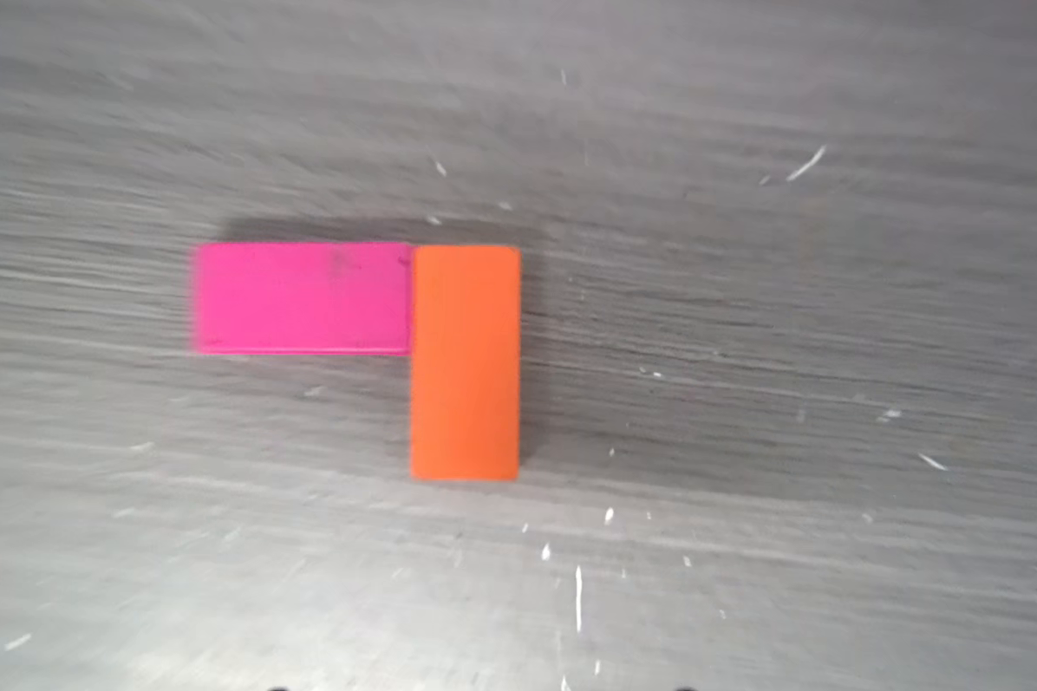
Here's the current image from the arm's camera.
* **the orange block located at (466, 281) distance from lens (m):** 0.15
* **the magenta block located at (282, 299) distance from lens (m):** 0.16
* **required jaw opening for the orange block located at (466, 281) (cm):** 3
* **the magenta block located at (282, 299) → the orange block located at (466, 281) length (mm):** 50
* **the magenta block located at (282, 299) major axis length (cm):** 6
